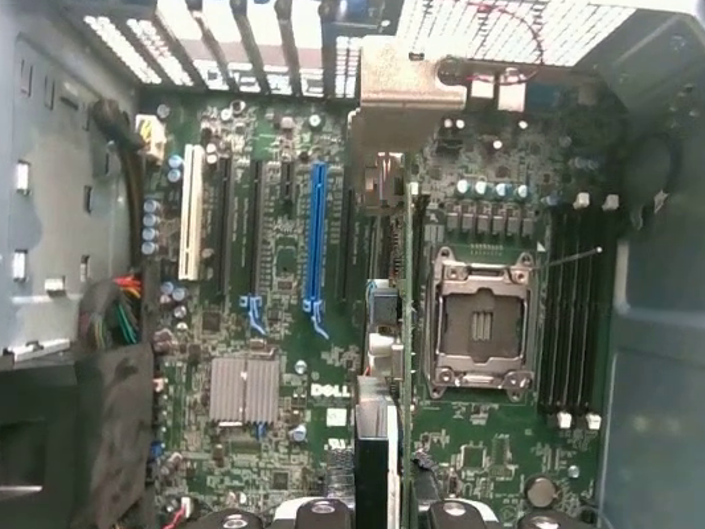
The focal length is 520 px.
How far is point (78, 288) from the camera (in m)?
0.279
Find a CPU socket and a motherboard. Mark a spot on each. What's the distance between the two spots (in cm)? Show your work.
CPU socket: at (480, 310), depth ≈ 35.4 cm
Motherboard: at (281, 274), depth ≈ 35.0 cm
Difference in the image plane ≈ 13.7 cm
Depth difference = 35.4 - 35.0 = 0.4 cm
Straight-line distance = √(difference in the image plane² + depth difference²) = √(13.7² + 0.4²) = 13.7 cm
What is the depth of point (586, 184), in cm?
35.4
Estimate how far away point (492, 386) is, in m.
0.354
